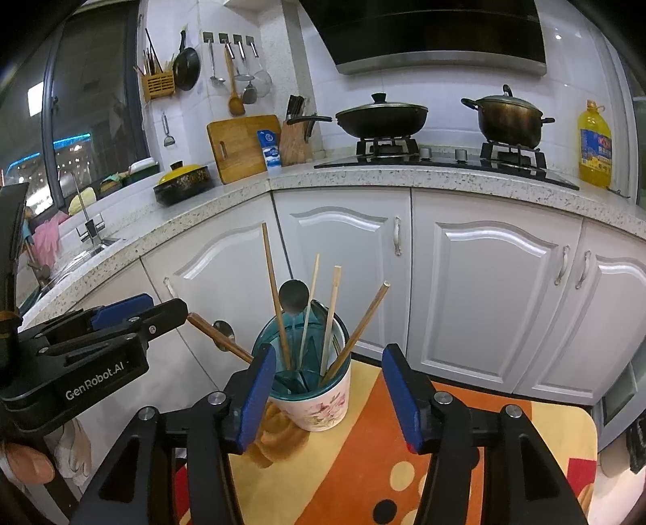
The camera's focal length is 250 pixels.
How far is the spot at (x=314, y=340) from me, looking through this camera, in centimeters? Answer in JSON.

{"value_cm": 32.9}

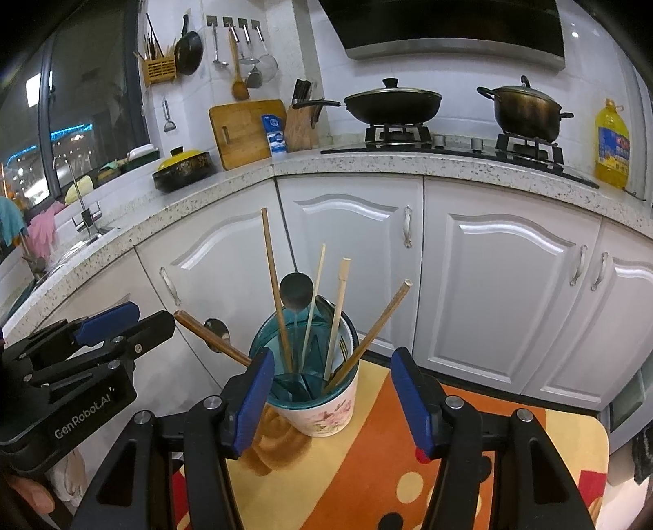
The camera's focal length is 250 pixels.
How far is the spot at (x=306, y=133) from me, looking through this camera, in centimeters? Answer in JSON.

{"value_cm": 91.6}

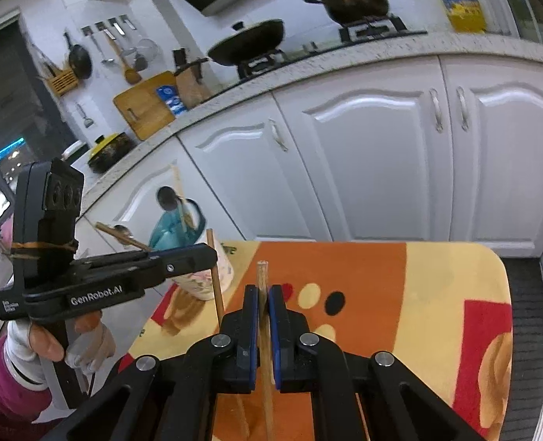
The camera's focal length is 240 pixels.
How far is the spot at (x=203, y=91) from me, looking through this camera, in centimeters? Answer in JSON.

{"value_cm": 107.7}

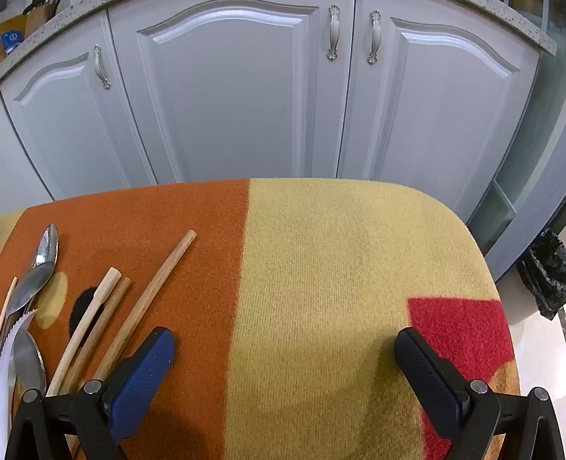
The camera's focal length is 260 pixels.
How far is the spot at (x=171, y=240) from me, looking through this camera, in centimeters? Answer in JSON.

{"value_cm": 14.4}

